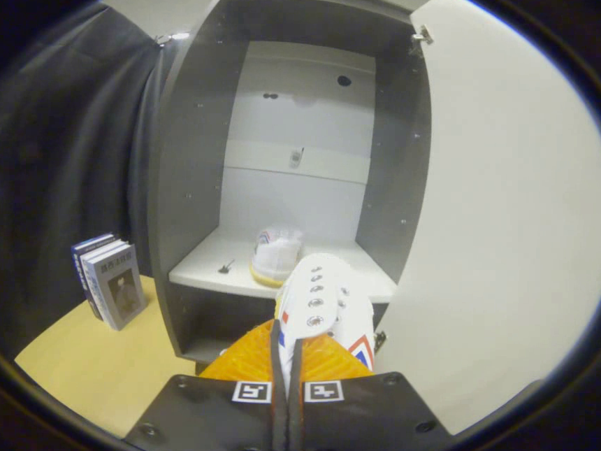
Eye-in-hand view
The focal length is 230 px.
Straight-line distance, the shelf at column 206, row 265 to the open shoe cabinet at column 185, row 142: 20.8 centimeters.
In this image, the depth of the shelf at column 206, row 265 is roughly 31.9 centimeters.
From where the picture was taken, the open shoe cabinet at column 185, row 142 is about 27.1 centimeters away.
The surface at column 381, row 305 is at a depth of 31.8 centimeters.
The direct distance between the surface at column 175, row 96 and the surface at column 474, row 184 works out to 35.9 centimeters.
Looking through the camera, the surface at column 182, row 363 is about 38.4 centimeters away.
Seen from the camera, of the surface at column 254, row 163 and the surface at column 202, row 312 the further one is the surface at column 254, row 163.
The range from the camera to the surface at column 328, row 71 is 46.2 centimeters.
